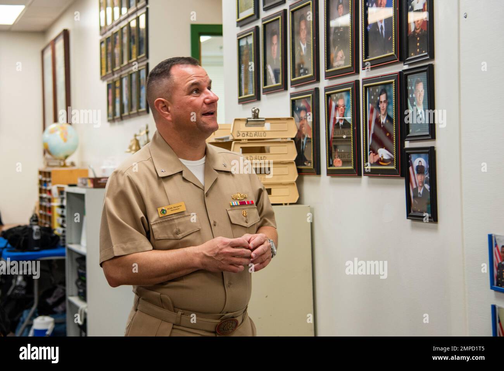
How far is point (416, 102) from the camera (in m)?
2.162
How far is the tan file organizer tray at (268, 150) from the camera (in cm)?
299.6
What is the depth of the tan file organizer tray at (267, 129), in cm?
297.9
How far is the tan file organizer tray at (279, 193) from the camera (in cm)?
301.0
